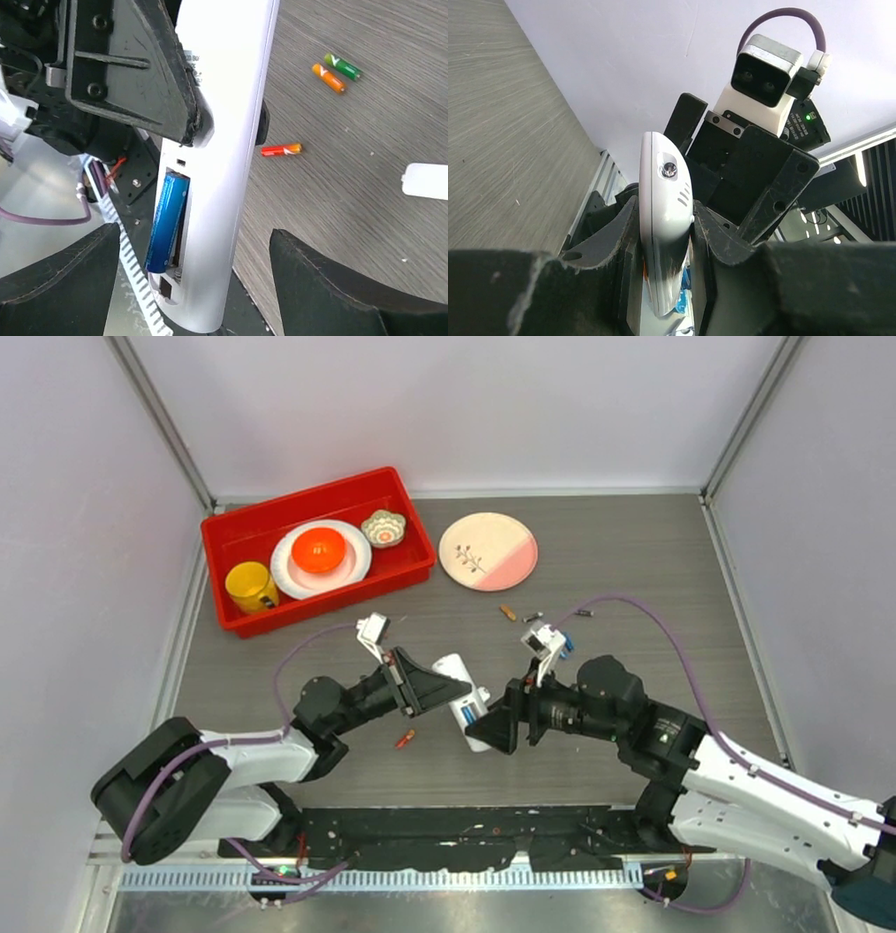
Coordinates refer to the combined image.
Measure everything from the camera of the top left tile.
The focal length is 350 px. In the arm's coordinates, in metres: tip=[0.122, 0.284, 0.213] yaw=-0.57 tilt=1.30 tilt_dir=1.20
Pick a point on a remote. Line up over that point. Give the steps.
Remote: at (230, 130)
Spot straight below the gripper: (193, 233)
Offset right in the image ≈ 0.035 m
Offset up in the image ≈ 0.026 m
Image right, in the arm's axes = (cos(yaw), sin(yaw)) = (cos(-0.57), sin(-0.57)) = (0.842, -0.540)
Image up, in the arm's axes = (-sin(yaw), cos(yaw)) = (0.540, 0.842)
Move = offset right × image right + offset up × image up = 0.035 × (0.842, -0.540) + 0.026 × (0.540, 0.842) = (0.044, 0.003) m
New position = tip + move = (0.122, 0.284) + (0.044, 0.003) = (0.166, 0.287) m
Length of the move = √(0.044² + 0.003²) = 0.044 m
Already lined up (within 0.02 m)? 0.044 ≥ 0.02, so no
